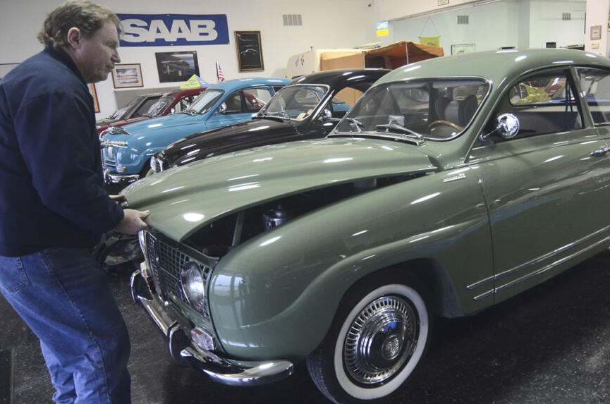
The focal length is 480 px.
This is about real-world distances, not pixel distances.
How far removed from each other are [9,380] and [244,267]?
2.15 metres

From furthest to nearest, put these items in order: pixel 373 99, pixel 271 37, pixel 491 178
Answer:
pixel 271 37 → pixel 373 99 → pixel 491 178

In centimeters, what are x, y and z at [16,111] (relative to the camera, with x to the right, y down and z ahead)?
(-104, -33, 182)

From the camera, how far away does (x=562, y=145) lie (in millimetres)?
2887

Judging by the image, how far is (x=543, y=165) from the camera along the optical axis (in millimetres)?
2721

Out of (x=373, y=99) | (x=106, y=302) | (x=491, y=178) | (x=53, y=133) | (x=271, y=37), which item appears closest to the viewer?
(x=53, y=133)

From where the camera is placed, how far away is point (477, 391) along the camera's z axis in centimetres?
248

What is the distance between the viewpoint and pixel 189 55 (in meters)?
17.0

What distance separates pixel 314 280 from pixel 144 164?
559cm

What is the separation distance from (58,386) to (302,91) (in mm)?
4828

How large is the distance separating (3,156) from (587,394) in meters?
2.84

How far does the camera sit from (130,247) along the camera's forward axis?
16.9 feet

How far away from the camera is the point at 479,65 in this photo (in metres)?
2.99

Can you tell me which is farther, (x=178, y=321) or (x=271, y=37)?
(x=271, y=37)

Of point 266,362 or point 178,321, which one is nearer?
point 266,362

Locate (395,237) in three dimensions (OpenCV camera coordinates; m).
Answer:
(0.42, 0.17, 2.21)

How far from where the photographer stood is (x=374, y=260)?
7.05 ft

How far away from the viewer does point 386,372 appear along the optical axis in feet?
8.10

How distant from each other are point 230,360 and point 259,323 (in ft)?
0.75

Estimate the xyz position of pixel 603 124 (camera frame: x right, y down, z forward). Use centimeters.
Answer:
(208, -54, 320)

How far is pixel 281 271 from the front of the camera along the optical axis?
1.96 metres

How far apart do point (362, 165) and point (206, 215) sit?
0.86 m

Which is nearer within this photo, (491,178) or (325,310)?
(325,310)
